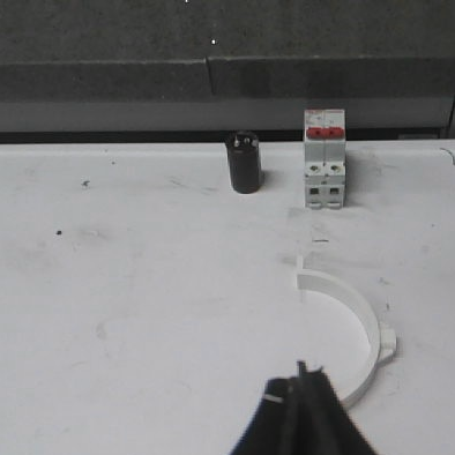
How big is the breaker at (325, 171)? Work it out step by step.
True size ≈ 8.3 cm
Endpoints: (325, 110), (325, 207)
Size in the image = 207 - 110 = 97 px
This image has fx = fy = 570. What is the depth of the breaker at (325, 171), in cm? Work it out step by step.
Depth = focal length × true size / size in the image = 570 × 8.3 / 97 = 48.8 cm
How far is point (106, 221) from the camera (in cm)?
51.6
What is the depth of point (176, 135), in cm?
59.1
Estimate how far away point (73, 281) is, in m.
0.473
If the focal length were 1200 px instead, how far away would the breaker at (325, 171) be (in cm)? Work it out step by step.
Depth = focal length × true size / size in the image = 1200 × 8.3 / 97 = 102.7 cm
